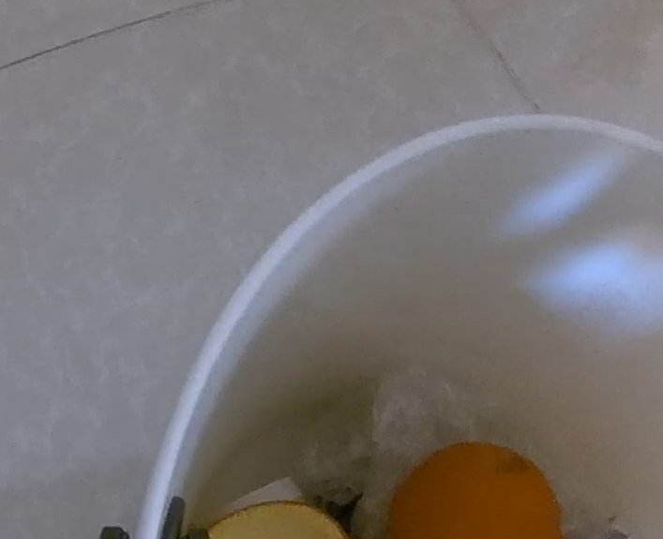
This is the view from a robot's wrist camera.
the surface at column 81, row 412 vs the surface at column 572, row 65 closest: The surface at column 81, row 412
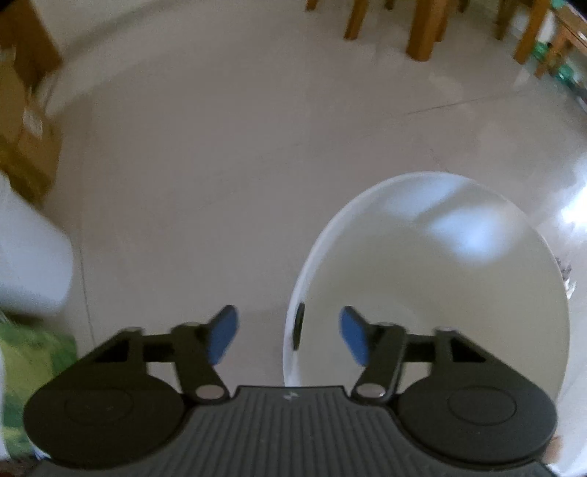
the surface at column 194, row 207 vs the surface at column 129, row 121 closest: The surface at column 194, row 207
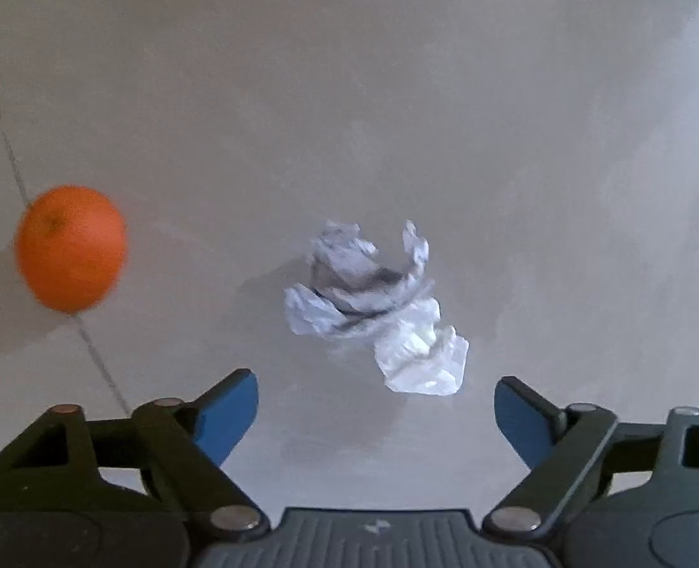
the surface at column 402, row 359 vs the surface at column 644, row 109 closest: The surface at column 402, row 359
